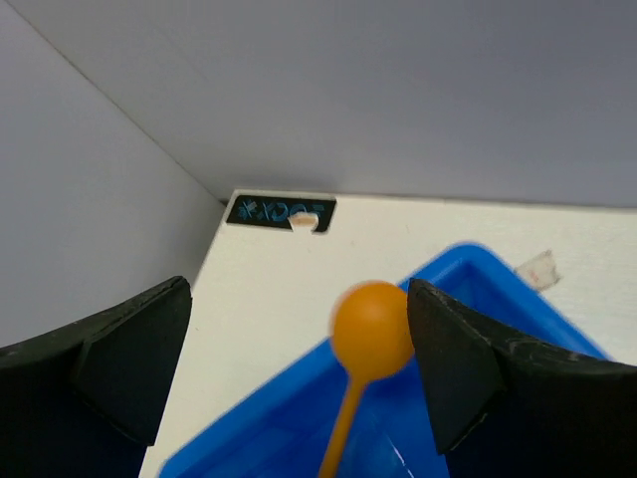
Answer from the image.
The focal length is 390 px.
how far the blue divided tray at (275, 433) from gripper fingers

10.8 centimeters.

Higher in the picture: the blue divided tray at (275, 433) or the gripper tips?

The gripper tips.

